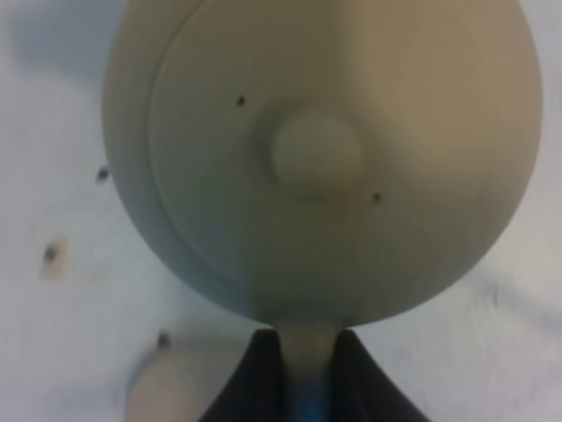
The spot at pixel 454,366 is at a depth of 26cm.
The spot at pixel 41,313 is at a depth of 28cm.
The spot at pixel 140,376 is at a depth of 28cm.
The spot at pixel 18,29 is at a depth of 25cm.
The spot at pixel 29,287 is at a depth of 28cm.
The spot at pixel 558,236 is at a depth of 24cm.
